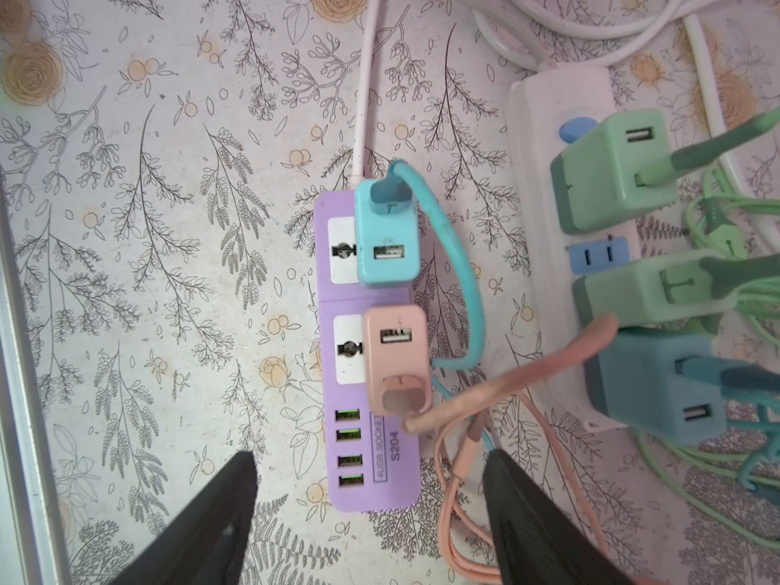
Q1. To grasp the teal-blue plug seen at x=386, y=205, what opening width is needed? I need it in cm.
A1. Around 2.5 centimeters

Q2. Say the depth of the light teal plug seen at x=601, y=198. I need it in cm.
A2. Around 14.8 centimeters

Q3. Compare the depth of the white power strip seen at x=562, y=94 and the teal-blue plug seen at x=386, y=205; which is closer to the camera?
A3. The teal-blue plug

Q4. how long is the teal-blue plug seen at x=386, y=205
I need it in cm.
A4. Around 3.9 centimeters

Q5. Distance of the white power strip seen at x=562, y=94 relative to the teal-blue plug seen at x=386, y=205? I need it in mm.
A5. Around 139 millimeters

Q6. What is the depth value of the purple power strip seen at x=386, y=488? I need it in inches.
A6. Around 6.8 inches

